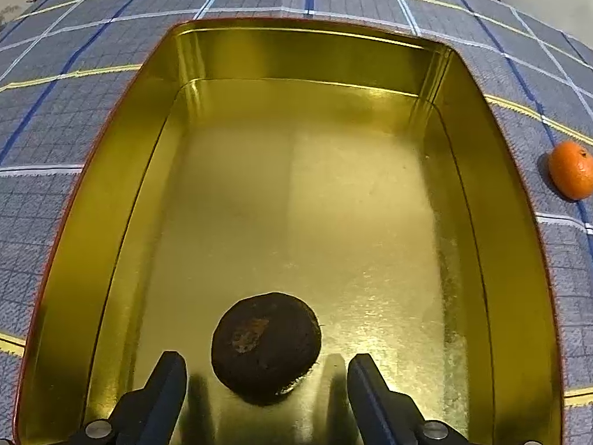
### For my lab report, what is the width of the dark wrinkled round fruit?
3.6 centimetres

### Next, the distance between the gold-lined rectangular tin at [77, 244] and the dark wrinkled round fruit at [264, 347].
7.9 centimetres

